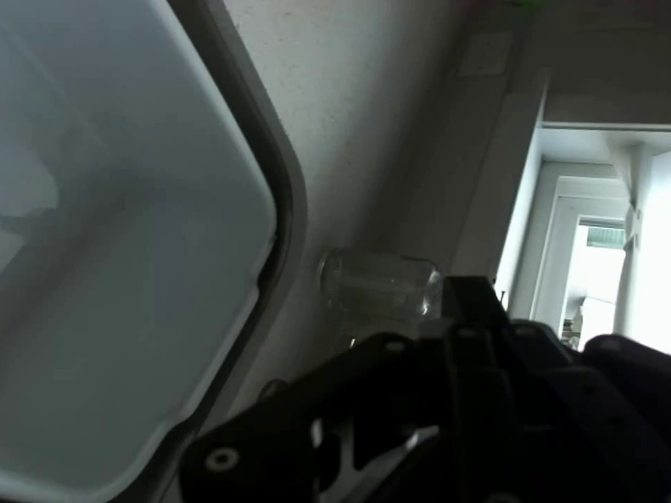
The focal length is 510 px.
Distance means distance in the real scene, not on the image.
- straight-line distance pixel (555,341) to pixel (54,107): 49.3 centimeters.
- straight-line distance pixel (582,179) to pixel (460,66): 28.5 centimeters.
- straight-line distance pixel (268,433) to pixel (298,227): 45.1 centimeters.
- depth to pixel (582,179): 76.0 centimeters.
- depth of pixel (460,66): 86.5 centimeters.
- camera range to pixel (555,341): 12.2 centimeters.
- more remote of pixel (452,86) and pixel (54,107): Pixel (452,86).
- pixel (298,227) camera distance: 53.8 centimeters.
